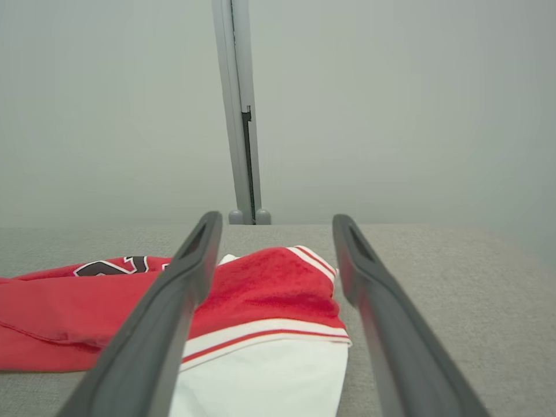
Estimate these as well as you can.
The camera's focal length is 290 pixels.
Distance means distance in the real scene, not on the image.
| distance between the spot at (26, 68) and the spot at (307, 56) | 25.2 inches. |
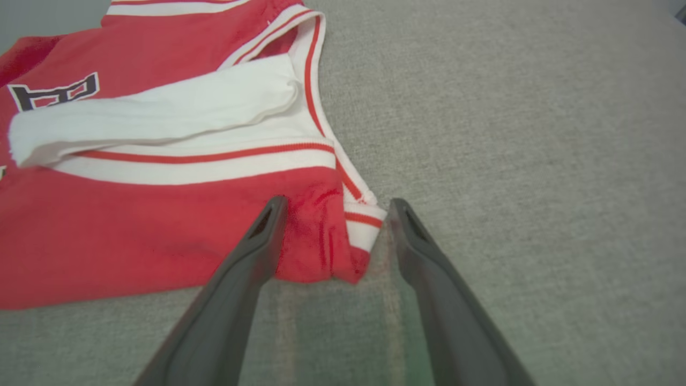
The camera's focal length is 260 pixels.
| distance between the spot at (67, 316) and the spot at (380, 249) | 5.2 inches. |
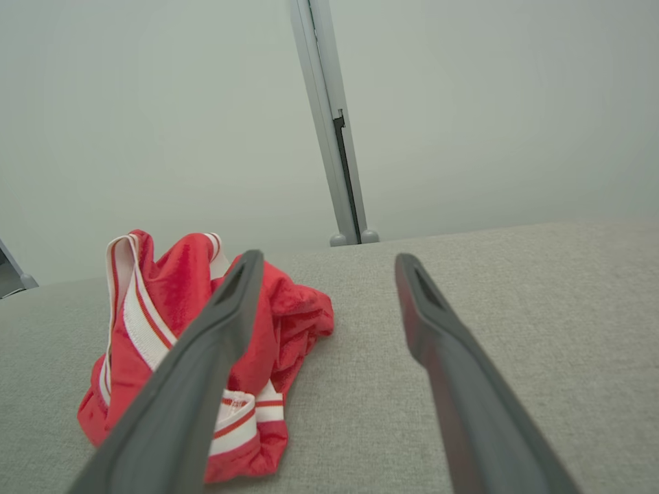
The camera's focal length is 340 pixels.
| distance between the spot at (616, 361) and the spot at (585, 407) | 1.9 inches. |
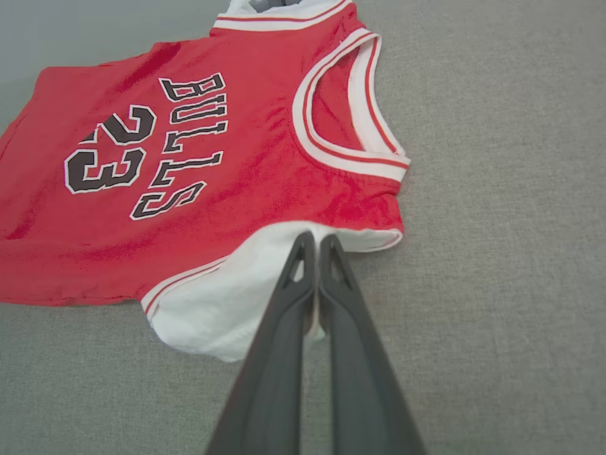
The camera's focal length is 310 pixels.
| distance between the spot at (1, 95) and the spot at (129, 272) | 17.5 inches. |
